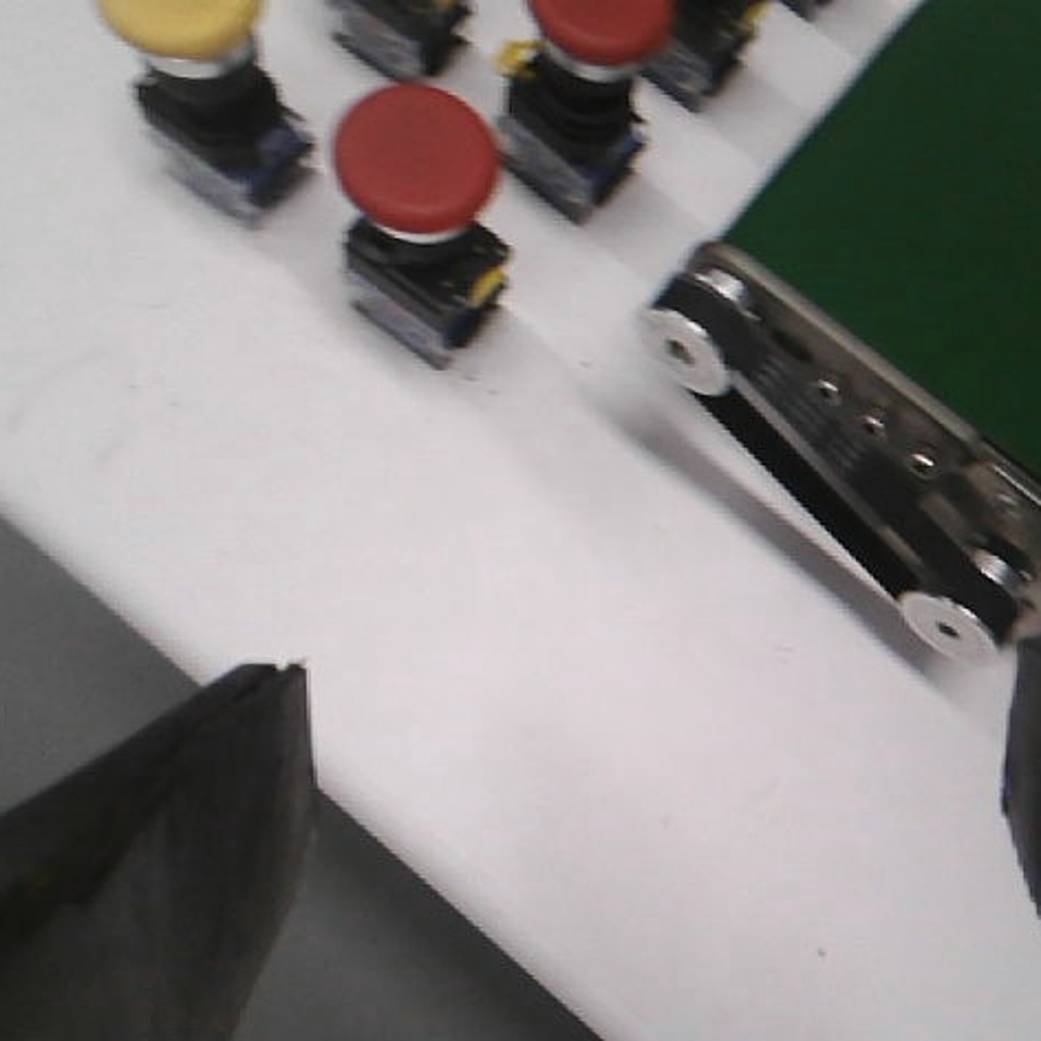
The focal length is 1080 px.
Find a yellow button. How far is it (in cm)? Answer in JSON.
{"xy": [190, 34], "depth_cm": 25.0}
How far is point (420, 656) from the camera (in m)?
0.286
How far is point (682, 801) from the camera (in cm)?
28.6
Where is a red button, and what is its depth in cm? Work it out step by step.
Position in the image: (417, 155)
Edges: (336, 159), (497, 159)
Size in pixels = 497 − 336 = 161 px
Real size ≈ 3.6 cm
Distance = focal length × real size / size in pixels = 1080 × 3.6 / 161 = 24.1 cm
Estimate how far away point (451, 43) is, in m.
0.339
